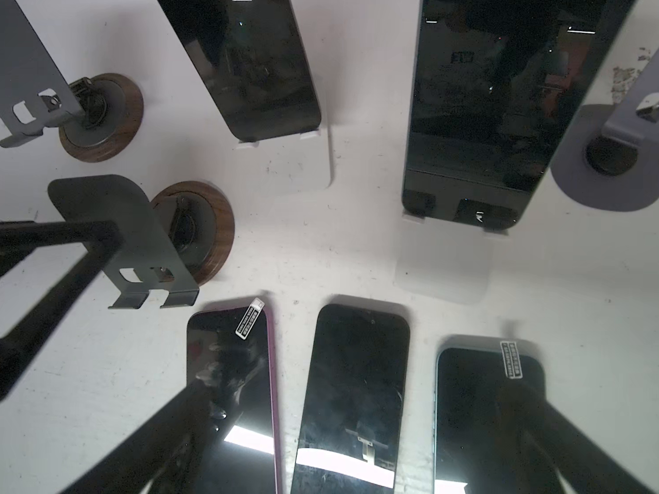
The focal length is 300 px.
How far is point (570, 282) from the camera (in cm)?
21.9
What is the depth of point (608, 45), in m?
0.108
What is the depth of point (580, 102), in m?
0.124
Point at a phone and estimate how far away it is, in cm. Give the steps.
Pixel: (346, 459)
Opposite edges: (305, 398), (402, 408)
Size in the image = sqrt((402 - 305)^2 + (408 - 398)^2) = 98 px
True size: about 7.2 cm
Distance = focal length * true size / size in the image = 300 * 7.2 / 98 = 22.0 cm
